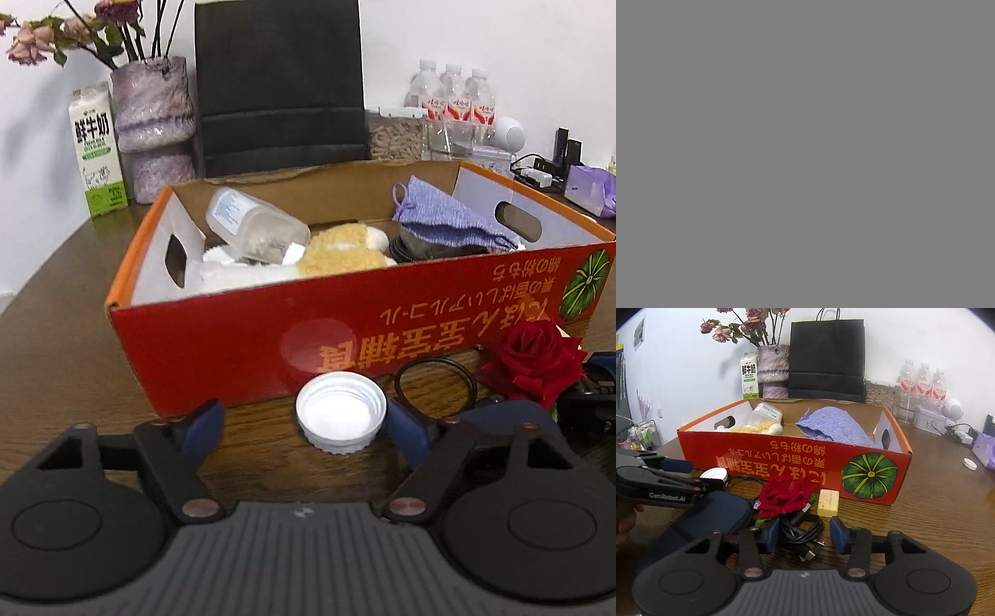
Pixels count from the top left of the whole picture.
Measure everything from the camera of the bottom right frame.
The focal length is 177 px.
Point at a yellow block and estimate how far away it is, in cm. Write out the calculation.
Pixel: (828, 502)
Endpoints: (817, 502), (838, 504)
Span in the image = √((838 - 817)² + (504 - 502)²) = 21 px
Actual span ≈ 2.2 cm
Distance from the camera = focal length · actual span / span in the image = 177 · 2.2 / 21 = 18.5 cm
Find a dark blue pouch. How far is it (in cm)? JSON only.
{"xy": [710, 516], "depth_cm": 14.9}
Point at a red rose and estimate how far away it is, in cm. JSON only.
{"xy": [787, 491], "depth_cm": 17.4}
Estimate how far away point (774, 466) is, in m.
0.21
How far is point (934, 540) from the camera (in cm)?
15.1
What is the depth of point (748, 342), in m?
0.61
